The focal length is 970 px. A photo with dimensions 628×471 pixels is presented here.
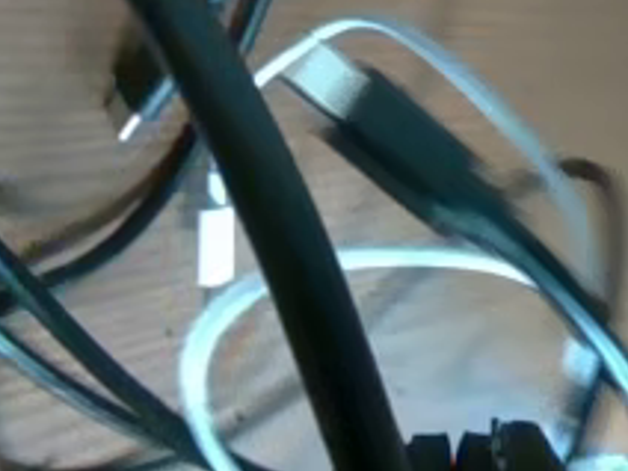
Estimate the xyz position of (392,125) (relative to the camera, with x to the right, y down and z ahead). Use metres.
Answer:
(0.020, -0.027, 0.236)

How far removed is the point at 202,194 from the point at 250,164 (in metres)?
0.156

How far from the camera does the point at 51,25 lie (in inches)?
6.71

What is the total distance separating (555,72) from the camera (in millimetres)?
323

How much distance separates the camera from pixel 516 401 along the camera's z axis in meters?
0.461

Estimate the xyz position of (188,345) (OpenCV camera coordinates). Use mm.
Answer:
(-30, 26, 249)

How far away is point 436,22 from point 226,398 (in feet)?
0.390

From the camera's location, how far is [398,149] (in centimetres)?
23.2

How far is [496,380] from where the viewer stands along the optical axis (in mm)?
428

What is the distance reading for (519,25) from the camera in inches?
11.24

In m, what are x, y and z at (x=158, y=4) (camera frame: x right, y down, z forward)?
(-0.011, -0.017, 0.072)

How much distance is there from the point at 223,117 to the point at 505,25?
226 mm

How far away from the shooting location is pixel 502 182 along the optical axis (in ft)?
1.094

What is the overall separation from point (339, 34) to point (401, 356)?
5.86 inches

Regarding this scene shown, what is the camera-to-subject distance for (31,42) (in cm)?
17.0

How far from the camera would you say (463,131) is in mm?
297

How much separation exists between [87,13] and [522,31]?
6.17 inches

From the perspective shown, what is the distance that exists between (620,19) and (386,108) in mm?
145
